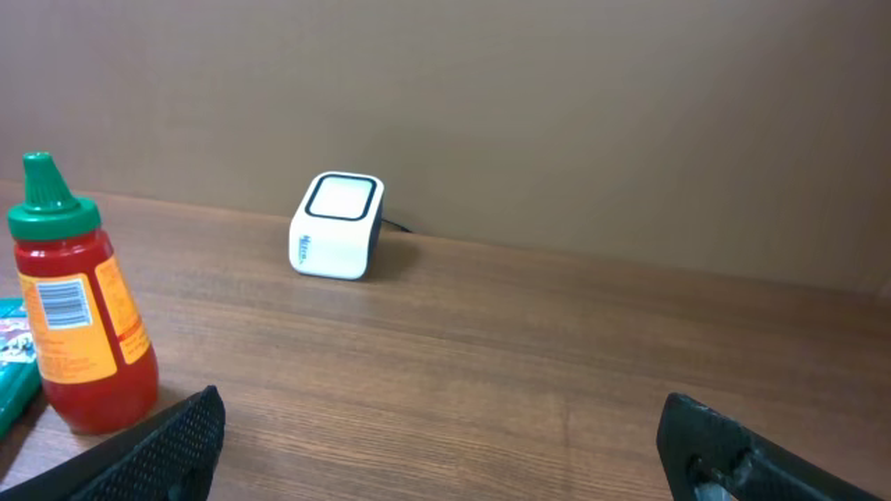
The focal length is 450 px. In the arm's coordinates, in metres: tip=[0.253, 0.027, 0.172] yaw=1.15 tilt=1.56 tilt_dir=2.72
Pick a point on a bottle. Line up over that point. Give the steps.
Bottle: pixel (98, 363)
Where the gripper would land: below the image
Offset right in the image ~ -0.199 m
Offset up in the image ~ 0.144 m
Image right, in the arm's axes = (cos(yaw), sin(yaw)) = (cos(1.15), sin(1.15)) = (0.408, 0.913)
Image up, in the arm's axes = (-sin(yaw), cos(yaw)) = (-0.913, 0.408)
Move = offset right * image right + offset up * image up = -0.199 * (0.408, 0.913) + 0.144 * (-0.913, 0.408) = (-0.213, -0.123) m
Target = tip + move = (0.253, 0.027) + (-0.213, -0.123) = (0.040, -0.096) m
Distance to move = sqrt((-0.213)**2 + (-0.123)**2) = 0.246 m
Lined up before the move (within 0.02 m)? 0.246 >= 0.02, so no
